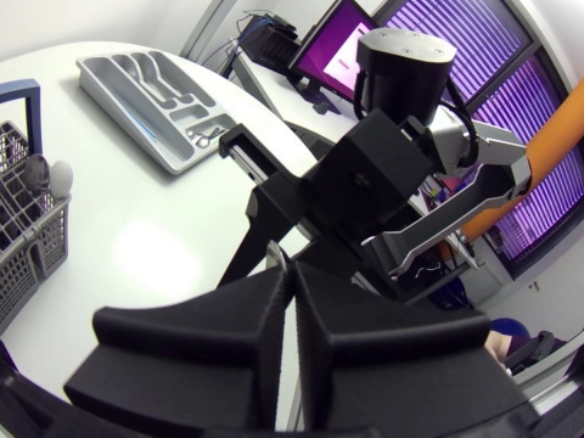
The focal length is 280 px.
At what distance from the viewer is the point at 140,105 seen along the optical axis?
1.547ft

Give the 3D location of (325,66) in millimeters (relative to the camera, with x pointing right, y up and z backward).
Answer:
(163, 733, -1177)

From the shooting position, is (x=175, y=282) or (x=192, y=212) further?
(x=192, y=212)

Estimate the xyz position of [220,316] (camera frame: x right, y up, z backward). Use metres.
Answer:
(-0.014, -0.019, -0.050)

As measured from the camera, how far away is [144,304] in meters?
0.303

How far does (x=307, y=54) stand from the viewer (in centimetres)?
107.5

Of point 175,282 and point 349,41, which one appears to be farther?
point 349,41

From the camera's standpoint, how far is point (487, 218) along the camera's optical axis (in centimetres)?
157.9

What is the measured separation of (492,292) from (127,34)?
4051 mm

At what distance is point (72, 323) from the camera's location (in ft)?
0.735

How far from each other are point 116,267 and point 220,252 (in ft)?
0.572

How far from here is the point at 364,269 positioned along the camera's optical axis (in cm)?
16.8

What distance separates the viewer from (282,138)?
847 mm

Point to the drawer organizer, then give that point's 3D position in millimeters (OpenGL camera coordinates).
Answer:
(151, 105), at (-283, 224, -468)

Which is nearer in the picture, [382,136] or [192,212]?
[382,136]

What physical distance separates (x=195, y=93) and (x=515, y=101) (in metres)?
2.555

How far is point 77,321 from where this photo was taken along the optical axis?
0.229 m
